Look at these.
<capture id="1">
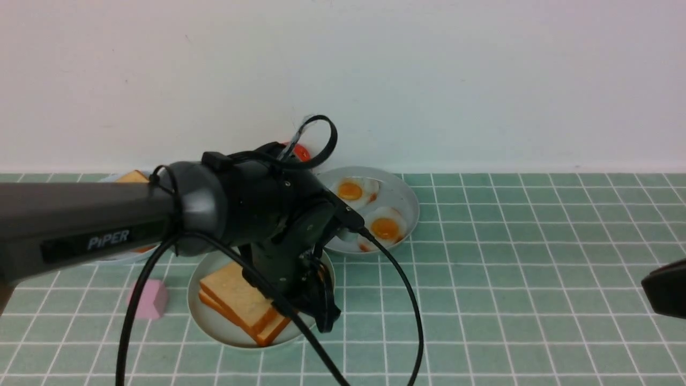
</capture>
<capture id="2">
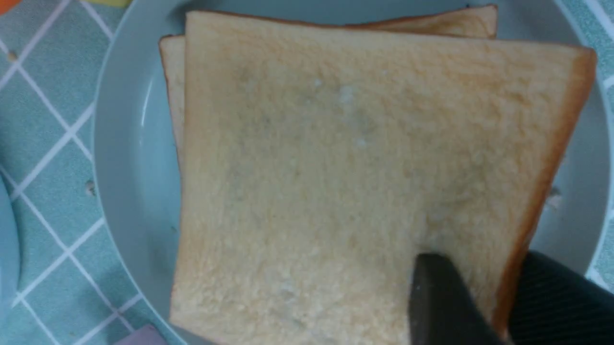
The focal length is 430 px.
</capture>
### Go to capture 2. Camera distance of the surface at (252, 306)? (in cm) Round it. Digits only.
14

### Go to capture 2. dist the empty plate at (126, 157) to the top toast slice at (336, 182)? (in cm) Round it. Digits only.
11

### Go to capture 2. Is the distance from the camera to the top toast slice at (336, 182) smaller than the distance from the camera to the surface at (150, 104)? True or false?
true

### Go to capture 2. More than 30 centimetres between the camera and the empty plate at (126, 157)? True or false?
false

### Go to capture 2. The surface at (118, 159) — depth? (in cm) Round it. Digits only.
18

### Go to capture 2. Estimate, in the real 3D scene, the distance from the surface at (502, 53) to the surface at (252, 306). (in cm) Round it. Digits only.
10

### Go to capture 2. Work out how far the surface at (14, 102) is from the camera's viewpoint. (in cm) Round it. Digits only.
21

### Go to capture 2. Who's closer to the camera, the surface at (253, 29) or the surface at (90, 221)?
surface at (253, 29)

